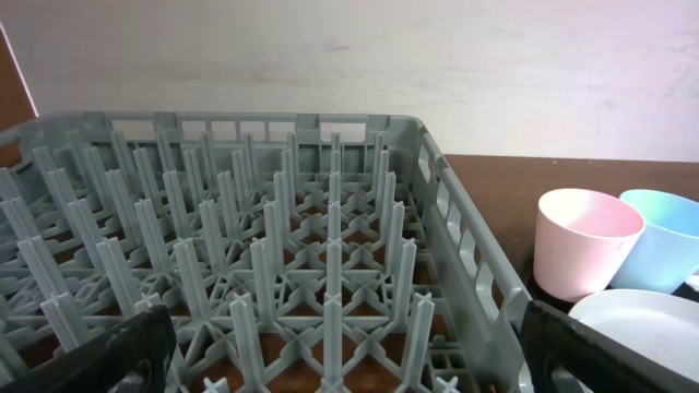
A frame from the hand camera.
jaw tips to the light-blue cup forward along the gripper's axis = 17.8 cm.
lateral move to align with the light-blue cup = Right: 26.9 cm.
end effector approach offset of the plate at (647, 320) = 15.3 cm.
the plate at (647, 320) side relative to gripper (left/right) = Right.
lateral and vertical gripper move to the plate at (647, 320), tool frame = Right: 25.4 cm and down: 15.4 cm.
